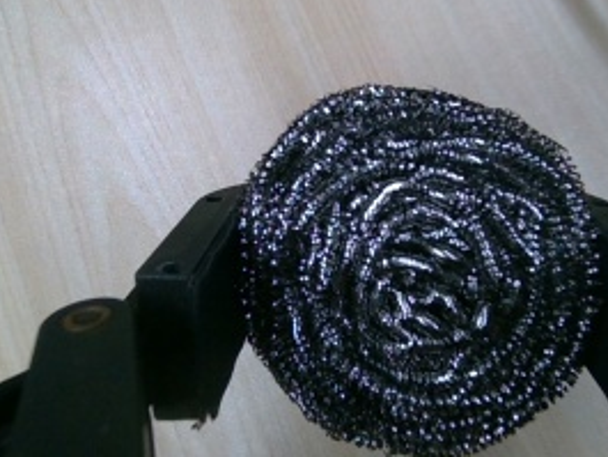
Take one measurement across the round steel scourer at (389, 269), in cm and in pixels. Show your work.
True size ≈ 4.7 cm
Endpoints: (246, 269), (595, 269)
Apparent size = 595 - 246 = 349 px
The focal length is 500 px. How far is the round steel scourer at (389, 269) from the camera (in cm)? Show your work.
Depth = focal length * true size / apparent size = 500 * 4.7 / 349 = 6.7 cm
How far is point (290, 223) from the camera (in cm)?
6.6
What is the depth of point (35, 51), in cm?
15.9
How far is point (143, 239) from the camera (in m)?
0.15
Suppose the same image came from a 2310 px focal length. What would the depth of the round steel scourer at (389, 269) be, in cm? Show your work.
Depth = focal length * true size / apparent size = 2310 * 4.7 / 349 = 31.1 cm
